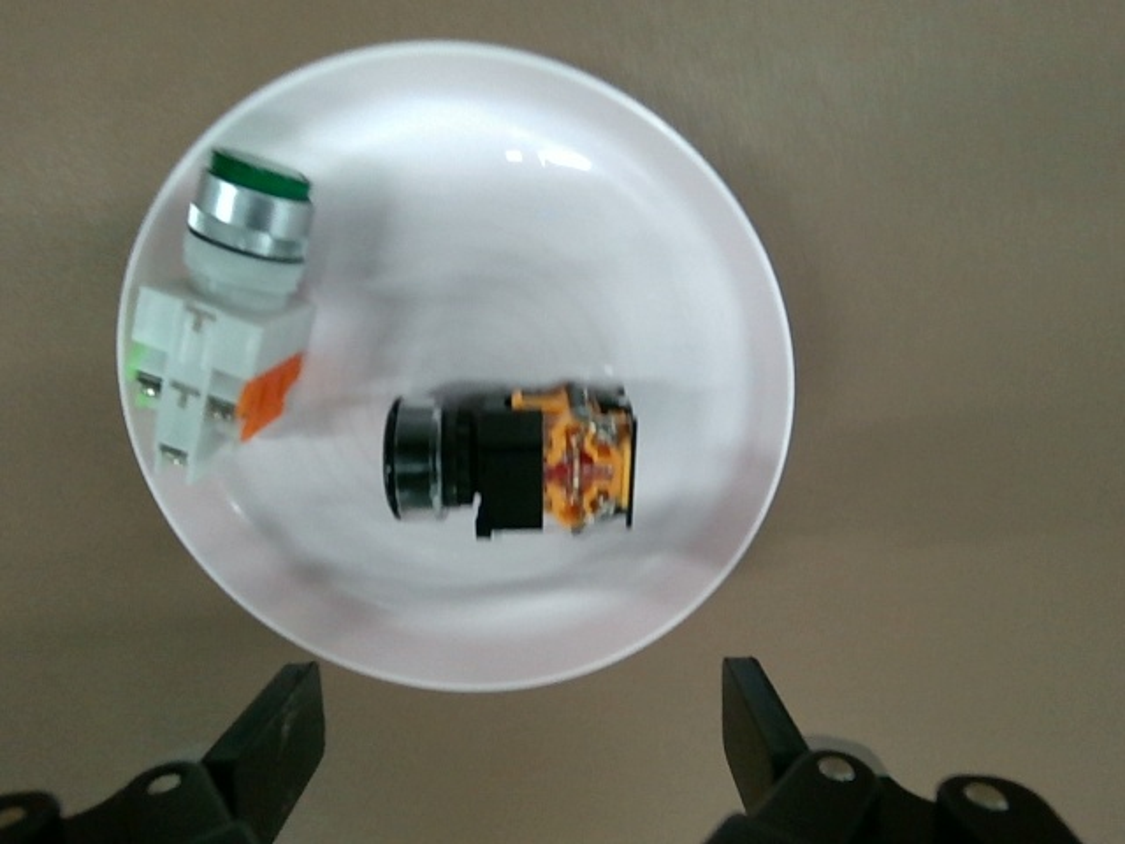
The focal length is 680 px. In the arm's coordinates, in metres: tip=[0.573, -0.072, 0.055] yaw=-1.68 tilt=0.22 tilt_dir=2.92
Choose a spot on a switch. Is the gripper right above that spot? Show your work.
Switch: pixel (519, 463)
Going straight down, the gripper lands at: (535, 550)
Gap right in the image ≈ -0.002 m
Gap up in the image ≈ 0.042 m
Image right, in the arm's axes = (cos(yaw), sin(yaw)) = (cos(-1.68), sin(-1.68)) = (-0.109, -0.994)
Image up, in the arm's axes = (-sin(yaw), cos(yaw)) = (0.994, -0.109)
Move = gap right × image right + gap up × image up = -0.002 × (-0.109, -0.994) + 0.042 × (0.994, -0.109) = (0.042, -0.003) m
New position = tip + move = (0.573, -0.072) + (0.042, -0.003) = (0.615, -0.075) m
Length of the move = √(0.042² + (-0.003)²) = 0.042 m
Lined up (within 0.02 m)? 0.042 ≥ 0.02, so no
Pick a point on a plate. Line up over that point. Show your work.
Plate: pixel (704, 264)
Going straight down, the gripper lands at: (535, 550)
Gap right in the image ≈ 0.047 m
Gap up in the image ≈ 0.091 m
Image right, in the arm's axes = (cos(yaw), sin(yaw)) = (cos(-1.68), sin(-1.68)) = (-0.109, -0.994)
Image up, in the arm's axes = (-sin(yaw), cos(yaw)) = (0.994, -0.109)
Move = gap right × image right + gap up × image up = 0.047 × (-0.109, -0.994) + 0.091 × (0.994, -0.109) = (0.085, -0.057) m
New position = tip + move = (0.573, -0.072) + (0.085, -0.057) = (0.658, -0.129) m
Length of the move = √(0.085² + (-0.057)²) = 0.102 m
Already lined up (within 0.02 m)? 0.102 ≥ 0.02, so no
